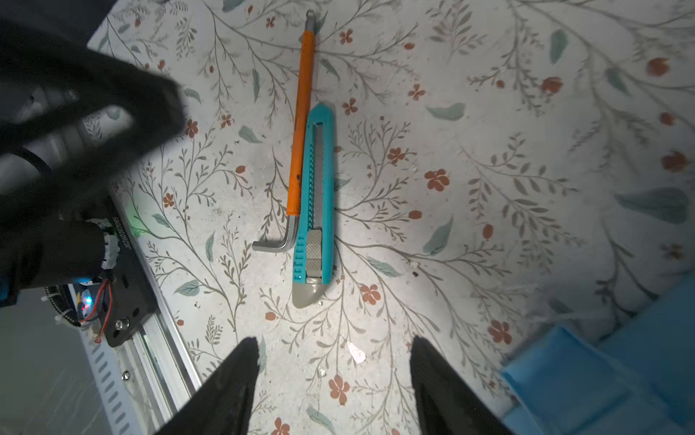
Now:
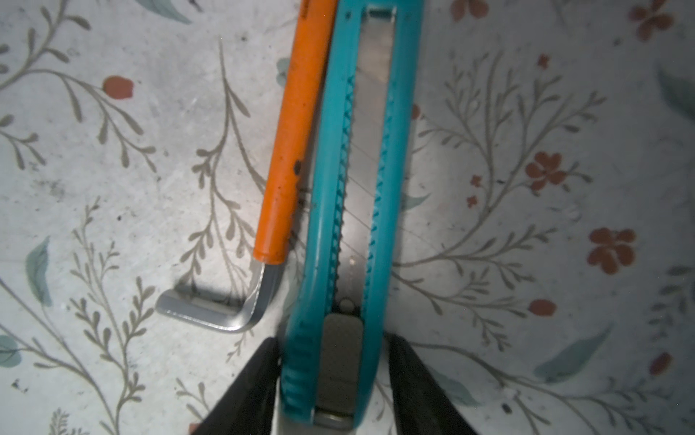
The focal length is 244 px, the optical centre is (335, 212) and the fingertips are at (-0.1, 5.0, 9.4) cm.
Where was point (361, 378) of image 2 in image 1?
[323, 256]
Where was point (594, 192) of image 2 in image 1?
[419, 158]
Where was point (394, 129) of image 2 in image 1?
[326, 156]
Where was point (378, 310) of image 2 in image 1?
[328, 224]
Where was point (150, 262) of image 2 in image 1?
[250, 232]
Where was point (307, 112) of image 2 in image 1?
[299, 158]
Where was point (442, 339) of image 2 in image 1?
[373, 241]
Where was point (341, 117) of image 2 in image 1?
[309, 157]
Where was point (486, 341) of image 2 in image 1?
[394, 238]
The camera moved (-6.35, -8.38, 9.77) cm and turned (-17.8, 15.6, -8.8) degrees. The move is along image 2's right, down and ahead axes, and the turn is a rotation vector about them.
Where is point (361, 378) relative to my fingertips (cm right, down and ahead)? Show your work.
Match in image 1: (323, 256)
Lens distortion: small
Corrected for the turn = (323, 256) rotated by (17.8, -15.6, 8.8) degrees = (253, 172)
Disparity in y = 172 - 378 = -206 px
Pixels from centre = 172 - 212 = -40 px
Depth = (focal length * move down - pixels from centre * move ahead) / disparity = (244 * (-8.38) - (-40) * 9.77) / (-206) = (-2044.72 - (-390.8)) / (-206) = -1653.92 / (-206) = 8.0 cm
Right of the camera ≈ 0.9 cm
Down from the camera ≈ 5.1 cm
Offset = (right, down, depth) - fingertips = (0.9, 5.1, 8.0) - (-0.1, 5.0, 9.4) = (1.0, 0.1, -1.4) cm
Between the fingers? yes
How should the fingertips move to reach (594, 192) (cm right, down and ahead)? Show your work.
Match in image 1: (419, 158)
Lens distortion: small
Corrected for the turn = (419, 158) rotated by (17.8, -15.6, 8.8) degrees = (368, 86)
Disparity in x = 368 - 594 = -226 px
Pixels from centre = 368 - 335 = 33 px
Depth = (focal length * move right - pixels from centre * move ahead) / disparity = (244 * (-6.35) - 33 * 9.77) / (-226) = (-1549.4 - 322.41) / (-226) = -1871.81 / (-226) = 8.3 cm
Right of the camera = (x - centre x) * depth / focal length = (594 - 335) * 8.3 / 244 = 8.8 cm
Down from the camera = (y - centre y) * depth / focal length = (192 - 212) * 8.3 / 244 = -0.7 cm
Offset = (right, down, depth) - fingertips = (8.8, -0.7, 8.3) - (-0.1, 5.0, 9.4) = (8.9, -5.7, -1.1) cm
Between the fingers? no
